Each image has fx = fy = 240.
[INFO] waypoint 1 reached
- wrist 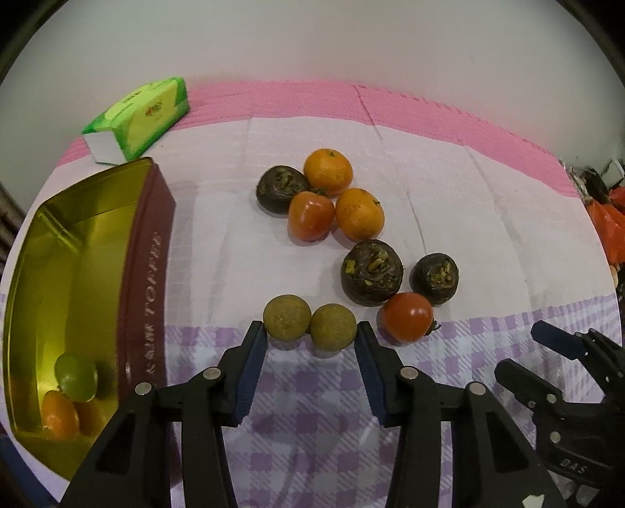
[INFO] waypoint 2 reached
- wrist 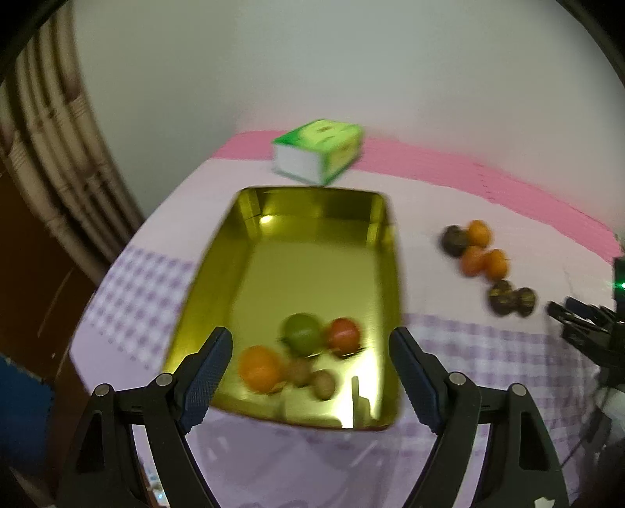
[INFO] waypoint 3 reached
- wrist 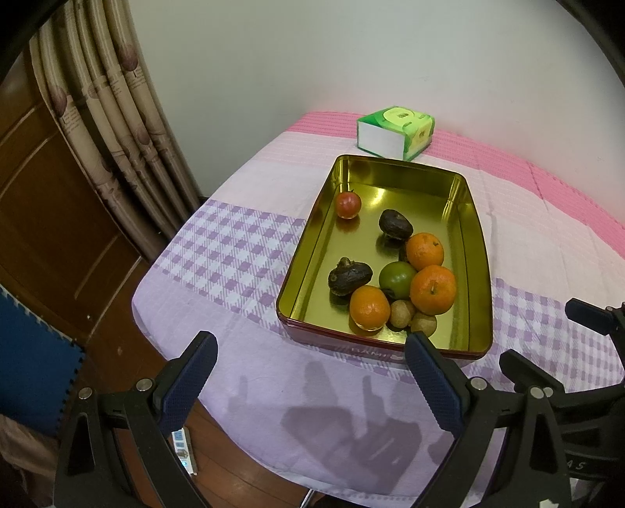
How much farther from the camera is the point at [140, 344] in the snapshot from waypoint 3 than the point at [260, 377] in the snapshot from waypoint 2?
60.8 centimeters

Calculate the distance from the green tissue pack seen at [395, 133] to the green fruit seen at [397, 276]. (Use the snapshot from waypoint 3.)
25.1 centimeters

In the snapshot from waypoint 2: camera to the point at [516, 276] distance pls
23.2 centimeters

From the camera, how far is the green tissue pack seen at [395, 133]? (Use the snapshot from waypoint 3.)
31.8 centimeters

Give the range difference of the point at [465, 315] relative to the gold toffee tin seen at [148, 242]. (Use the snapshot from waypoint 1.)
2.4 centimeters

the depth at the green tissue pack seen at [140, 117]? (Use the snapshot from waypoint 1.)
18.6 centimeters

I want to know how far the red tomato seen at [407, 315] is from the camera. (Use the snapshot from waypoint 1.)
12.7 centimeters

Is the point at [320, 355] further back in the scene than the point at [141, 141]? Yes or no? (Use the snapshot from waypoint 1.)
no

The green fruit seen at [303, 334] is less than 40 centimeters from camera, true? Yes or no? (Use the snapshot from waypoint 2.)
yes

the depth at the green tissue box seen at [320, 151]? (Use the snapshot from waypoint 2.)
30.1 centimeters

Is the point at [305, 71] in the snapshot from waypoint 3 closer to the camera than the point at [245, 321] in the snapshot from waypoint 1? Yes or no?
no

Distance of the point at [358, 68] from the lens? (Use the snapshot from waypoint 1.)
29.8 centimeters

